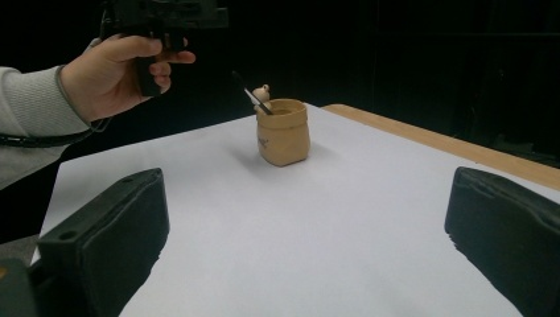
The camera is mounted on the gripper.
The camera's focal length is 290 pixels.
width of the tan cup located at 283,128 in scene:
71 mm
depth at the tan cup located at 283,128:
384 mm
